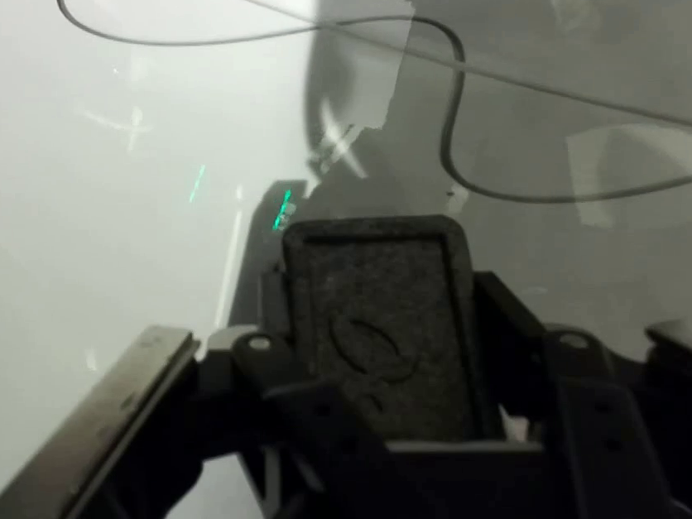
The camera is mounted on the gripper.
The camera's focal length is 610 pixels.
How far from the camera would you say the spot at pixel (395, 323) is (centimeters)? It's about 15.3 centimeters away.
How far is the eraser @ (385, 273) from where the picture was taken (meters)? Close to 0.159 meters.
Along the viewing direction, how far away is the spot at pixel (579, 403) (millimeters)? Maybe 103 millimeters.
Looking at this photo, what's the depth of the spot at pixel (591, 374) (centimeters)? I'd estimate 12.0 centimeters.
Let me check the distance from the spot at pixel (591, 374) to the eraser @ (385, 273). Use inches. They're about 2.2 inches apart.
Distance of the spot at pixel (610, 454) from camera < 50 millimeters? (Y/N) N
